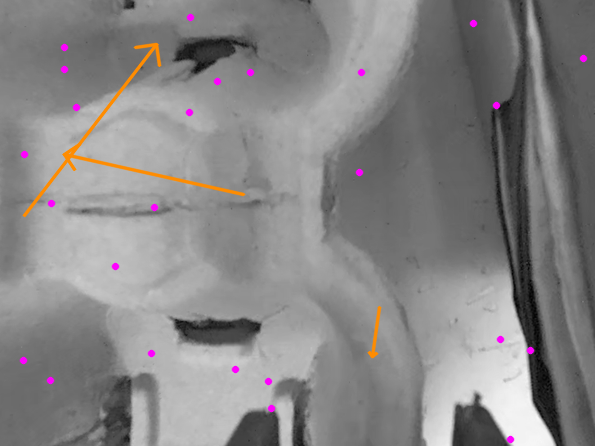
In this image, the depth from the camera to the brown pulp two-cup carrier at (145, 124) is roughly 4.1 inches.
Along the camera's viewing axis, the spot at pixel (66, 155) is 4.4 inches out.
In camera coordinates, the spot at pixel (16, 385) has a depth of 5.2 inches.
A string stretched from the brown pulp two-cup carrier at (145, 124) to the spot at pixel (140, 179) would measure 0.4 inches.
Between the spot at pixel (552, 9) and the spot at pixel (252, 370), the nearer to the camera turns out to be the spot at pixel (552, 9).
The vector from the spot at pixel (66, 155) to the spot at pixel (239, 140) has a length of 1.4 inches.
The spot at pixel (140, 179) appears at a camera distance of 4.1 inches.
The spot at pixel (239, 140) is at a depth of 4.0 inches.
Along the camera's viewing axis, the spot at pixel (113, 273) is 4.3 inches out.
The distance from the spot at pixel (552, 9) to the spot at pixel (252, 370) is 4.3 inches.
